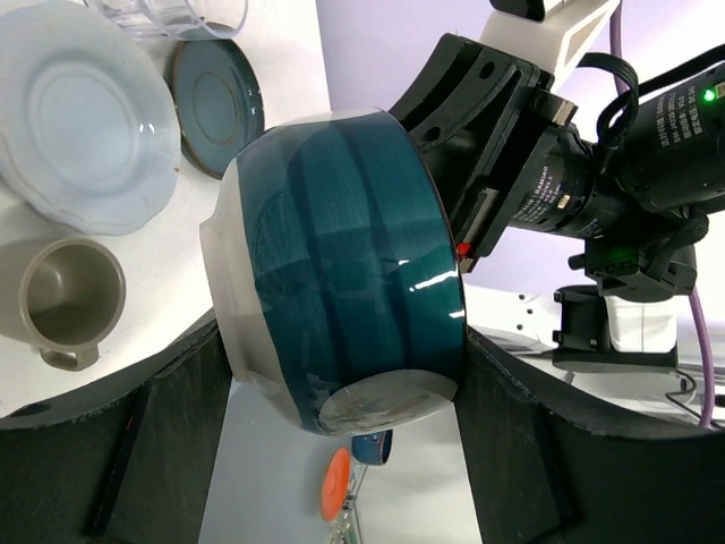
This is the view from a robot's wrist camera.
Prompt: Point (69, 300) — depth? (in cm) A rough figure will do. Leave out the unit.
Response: 29

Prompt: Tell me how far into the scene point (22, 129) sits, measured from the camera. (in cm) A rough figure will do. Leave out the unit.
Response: 26

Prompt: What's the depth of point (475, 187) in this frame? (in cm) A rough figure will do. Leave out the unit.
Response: 20

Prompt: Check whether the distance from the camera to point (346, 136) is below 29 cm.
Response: Yes

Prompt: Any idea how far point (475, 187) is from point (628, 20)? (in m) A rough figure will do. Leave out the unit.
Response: 0.54

